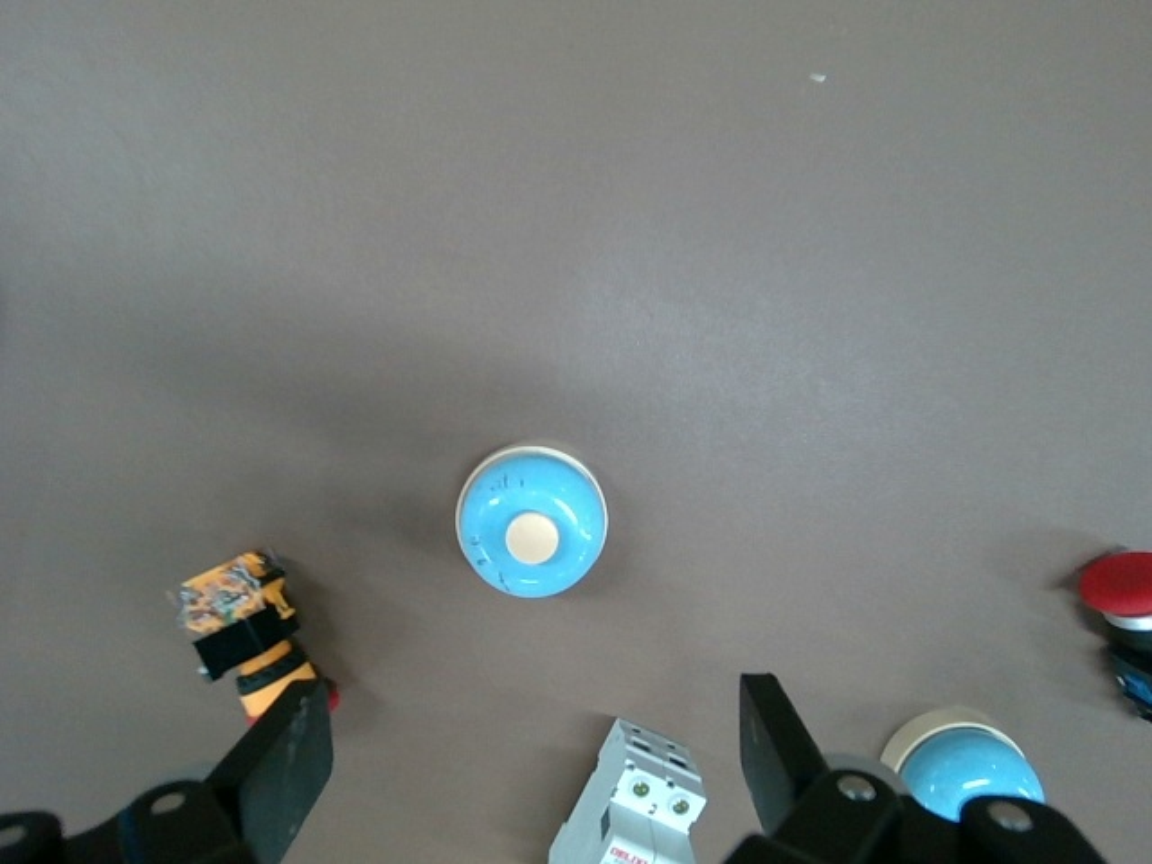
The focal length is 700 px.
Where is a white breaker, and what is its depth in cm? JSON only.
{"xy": [627, 818], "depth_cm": 26.8}
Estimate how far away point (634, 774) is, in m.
0.28
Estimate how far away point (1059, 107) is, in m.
0.29
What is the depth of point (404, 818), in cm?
31.8
